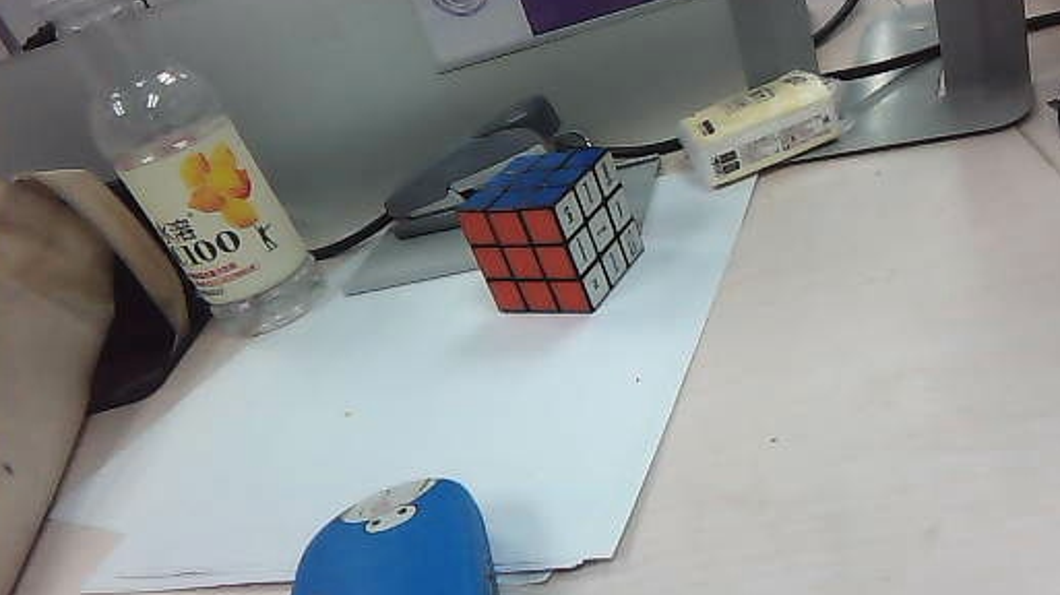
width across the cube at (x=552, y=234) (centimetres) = 8
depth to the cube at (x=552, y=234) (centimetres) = 42
